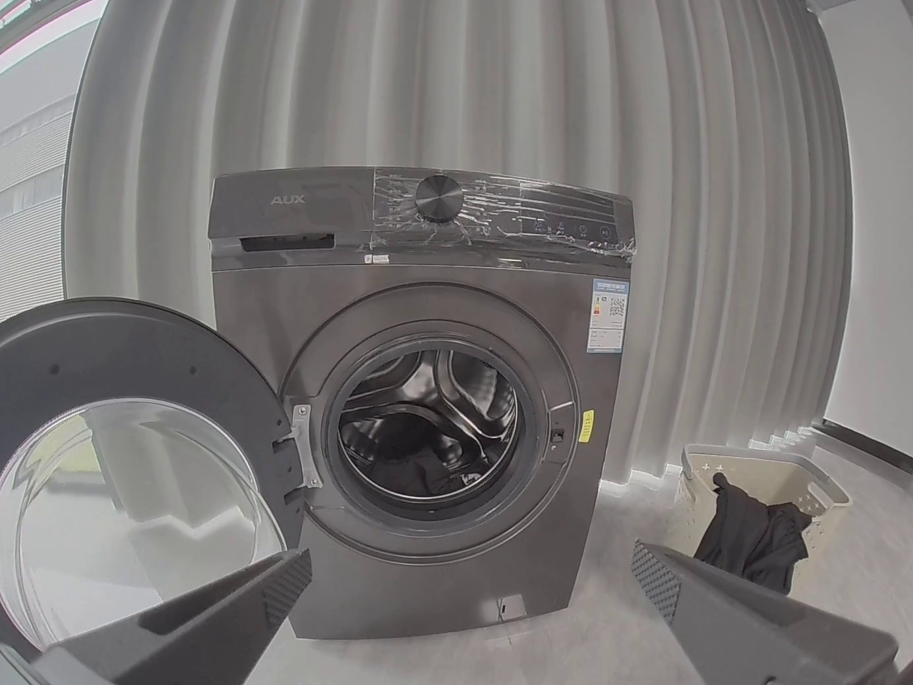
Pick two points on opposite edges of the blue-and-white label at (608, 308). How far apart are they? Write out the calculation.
Real size ~ 11.0 cm
Endpoints: (604, 352), (612, 279)
Size in pixels = sqrt((612 - 604)**2 + (352 - 279)**2) = 73 px
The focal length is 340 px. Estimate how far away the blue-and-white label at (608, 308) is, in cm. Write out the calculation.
Depth = focal length * real size / size in pixels = 340 * 11.0 / 73 = 51.2 cm
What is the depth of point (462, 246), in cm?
41.3
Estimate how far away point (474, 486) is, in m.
0.605
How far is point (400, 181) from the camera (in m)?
0.383
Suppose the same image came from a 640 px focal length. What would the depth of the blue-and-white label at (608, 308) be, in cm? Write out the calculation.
Depth = focal length * real size / size in pixels = 640 * 11.0 / 73 = 96.4 cm
